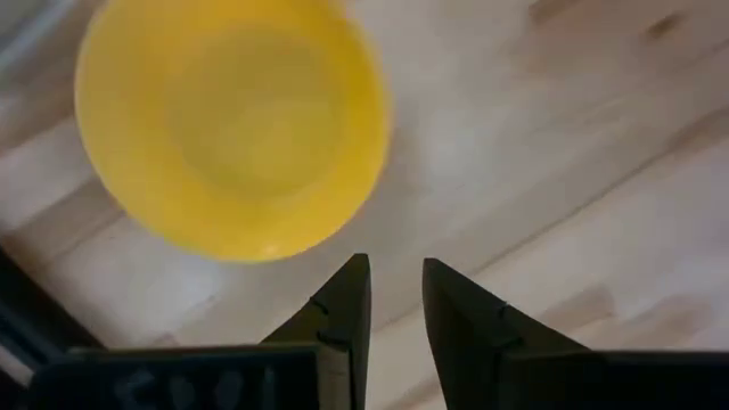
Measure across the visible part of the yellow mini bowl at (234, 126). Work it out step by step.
Real size: about 12.1 cm
Edge pixels: (79, 130), (390, 130)
Apparent size = 390 - 79 = 311 px
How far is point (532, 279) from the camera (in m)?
0.234
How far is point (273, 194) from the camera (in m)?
0.188
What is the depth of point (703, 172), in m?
0.224
